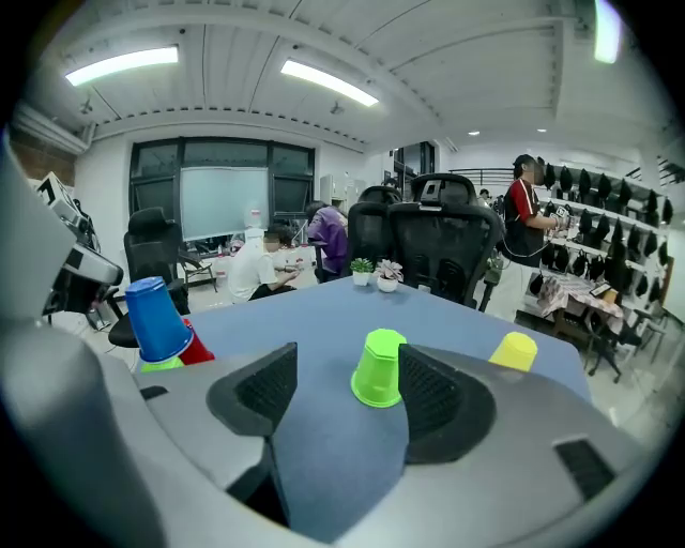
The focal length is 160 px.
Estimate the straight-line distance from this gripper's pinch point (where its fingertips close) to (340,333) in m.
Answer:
0.210

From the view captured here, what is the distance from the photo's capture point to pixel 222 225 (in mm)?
2529

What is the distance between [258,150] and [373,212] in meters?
3.192

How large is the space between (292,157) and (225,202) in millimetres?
1663

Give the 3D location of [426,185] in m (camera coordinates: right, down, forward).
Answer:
(0.330, -0.339, 0.574)

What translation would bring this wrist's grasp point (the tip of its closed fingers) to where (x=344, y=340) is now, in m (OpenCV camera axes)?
(0.005, 0.079, 0.177)

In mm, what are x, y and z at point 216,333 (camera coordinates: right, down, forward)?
(-261, 131, 266)

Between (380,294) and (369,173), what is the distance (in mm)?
4210

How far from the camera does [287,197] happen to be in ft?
10.191

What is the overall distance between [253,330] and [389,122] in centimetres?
371.0

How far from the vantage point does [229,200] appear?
249.0cm

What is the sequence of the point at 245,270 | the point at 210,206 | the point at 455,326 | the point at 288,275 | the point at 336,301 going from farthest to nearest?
the point at 210,206, the point at 288,275, the point at 245,270, the point at 336,301, the point at 455,326

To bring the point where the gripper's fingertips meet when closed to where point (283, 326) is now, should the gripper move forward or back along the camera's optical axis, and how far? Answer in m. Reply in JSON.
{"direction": "forward", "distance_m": 0.207}

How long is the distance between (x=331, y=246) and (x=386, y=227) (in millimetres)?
480

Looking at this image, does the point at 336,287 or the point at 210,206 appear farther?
the point at 210,206

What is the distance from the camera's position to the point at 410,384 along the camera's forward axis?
7.7cm

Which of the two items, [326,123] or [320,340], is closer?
[320,340]

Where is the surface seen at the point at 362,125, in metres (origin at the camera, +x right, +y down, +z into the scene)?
(0.339, -2.841, 2.574)

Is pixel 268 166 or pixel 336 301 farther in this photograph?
pixel 268 166

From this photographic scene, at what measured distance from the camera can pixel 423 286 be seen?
2.405 ft

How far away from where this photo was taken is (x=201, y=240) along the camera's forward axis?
2506mm

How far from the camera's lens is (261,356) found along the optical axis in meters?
0.065

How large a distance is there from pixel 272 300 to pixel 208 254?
3.303 metres

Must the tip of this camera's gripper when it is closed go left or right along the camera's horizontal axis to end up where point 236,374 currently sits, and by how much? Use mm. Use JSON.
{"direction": "left", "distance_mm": 35}

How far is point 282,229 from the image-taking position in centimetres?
137.7

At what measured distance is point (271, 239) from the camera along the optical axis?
4.437ft

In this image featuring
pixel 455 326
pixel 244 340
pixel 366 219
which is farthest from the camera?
pixel 366 219
